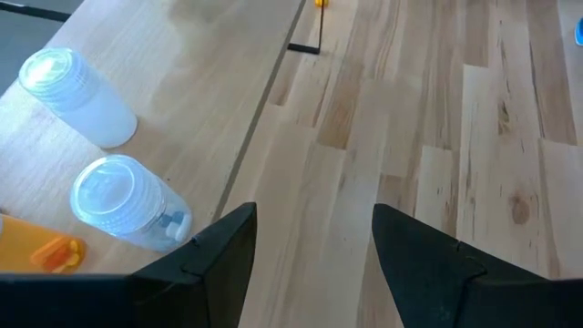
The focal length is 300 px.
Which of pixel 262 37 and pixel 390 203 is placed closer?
pixel 262 37

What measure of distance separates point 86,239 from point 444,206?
33.0 cm

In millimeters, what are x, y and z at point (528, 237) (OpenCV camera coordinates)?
(249, 75, 308)

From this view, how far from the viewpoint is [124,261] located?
168 mm

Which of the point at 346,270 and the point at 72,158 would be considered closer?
the point at 72,158

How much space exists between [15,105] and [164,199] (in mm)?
190

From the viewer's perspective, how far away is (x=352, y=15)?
1.530ft

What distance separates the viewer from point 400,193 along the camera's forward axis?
33.6cm

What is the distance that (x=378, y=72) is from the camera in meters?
0.413

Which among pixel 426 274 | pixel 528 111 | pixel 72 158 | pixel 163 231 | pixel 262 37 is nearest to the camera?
pixel 426 274

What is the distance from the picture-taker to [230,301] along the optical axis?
0.073 meters

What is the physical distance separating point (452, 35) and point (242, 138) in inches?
15.83

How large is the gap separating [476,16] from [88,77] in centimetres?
52.8

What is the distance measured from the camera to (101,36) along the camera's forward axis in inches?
9.82

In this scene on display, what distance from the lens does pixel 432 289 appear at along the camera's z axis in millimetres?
71

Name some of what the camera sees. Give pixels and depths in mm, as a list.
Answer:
- tabletop [437,173]: 344 mm

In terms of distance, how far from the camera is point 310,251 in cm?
31.3

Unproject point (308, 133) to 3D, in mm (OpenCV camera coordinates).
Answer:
(19, -42, 375)
